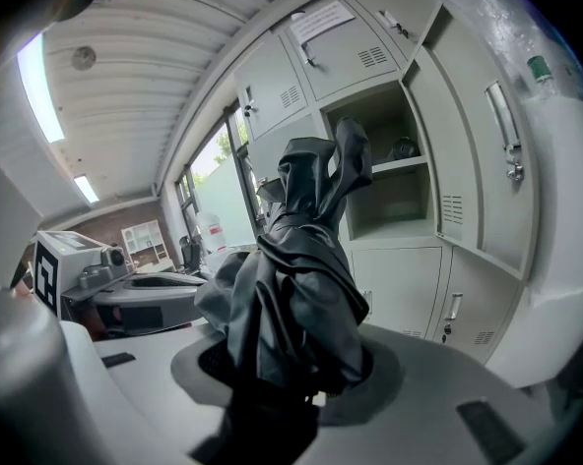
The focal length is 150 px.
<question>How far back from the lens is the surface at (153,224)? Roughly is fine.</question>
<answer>3.1 meters</answer>
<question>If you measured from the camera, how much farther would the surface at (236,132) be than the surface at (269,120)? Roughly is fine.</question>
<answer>1.1 meters</answer>
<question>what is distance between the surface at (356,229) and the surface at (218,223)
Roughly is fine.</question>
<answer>1.4 meters</answer>
